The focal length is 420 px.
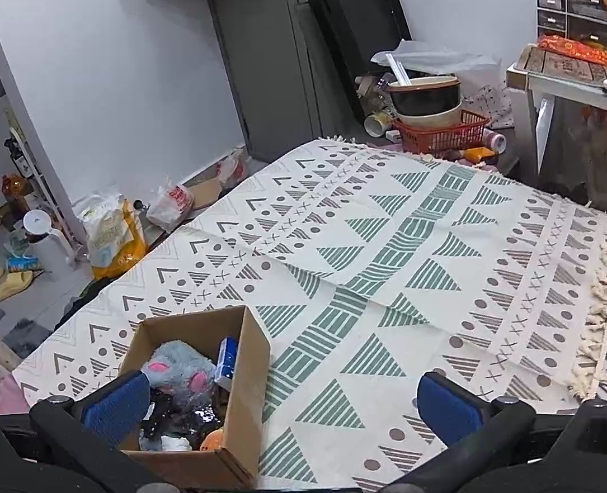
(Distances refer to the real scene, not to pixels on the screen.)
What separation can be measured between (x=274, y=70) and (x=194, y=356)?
1.463 meters

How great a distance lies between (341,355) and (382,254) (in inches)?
7.98

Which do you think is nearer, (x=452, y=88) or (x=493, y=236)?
(x=493, y=236)

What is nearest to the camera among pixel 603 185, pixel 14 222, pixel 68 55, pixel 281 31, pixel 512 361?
pixel 512 361

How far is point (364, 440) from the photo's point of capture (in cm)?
41.4

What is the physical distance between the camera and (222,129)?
1.906m

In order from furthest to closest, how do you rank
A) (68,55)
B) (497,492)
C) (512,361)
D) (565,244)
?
1. (68,55)
2. (565,244)
3. (512,361)
4. (497,492)

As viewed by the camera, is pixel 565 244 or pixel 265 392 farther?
pixel 565 244

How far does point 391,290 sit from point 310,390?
182mm

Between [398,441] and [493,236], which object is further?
[493,236]

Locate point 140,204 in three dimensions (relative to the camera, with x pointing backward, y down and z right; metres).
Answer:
(-1.664, -0.182, -0.685)

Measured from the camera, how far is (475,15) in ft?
3.215

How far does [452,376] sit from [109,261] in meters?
1.349

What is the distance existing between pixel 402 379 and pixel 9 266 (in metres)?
1.805

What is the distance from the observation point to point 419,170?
820 mm

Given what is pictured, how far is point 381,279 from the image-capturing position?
1.964 ft

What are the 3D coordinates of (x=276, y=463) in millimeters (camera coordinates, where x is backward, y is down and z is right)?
(-402, 231, -27)

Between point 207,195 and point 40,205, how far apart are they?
0.799 m

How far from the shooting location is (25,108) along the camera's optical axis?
47.03 inches

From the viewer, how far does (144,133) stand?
1.601 metres

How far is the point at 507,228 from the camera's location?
63.2cm

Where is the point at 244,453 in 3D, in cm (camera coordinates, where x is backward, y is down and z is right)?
(-36.3, 19.7, -5.5)

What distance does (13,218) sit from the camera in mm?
2075
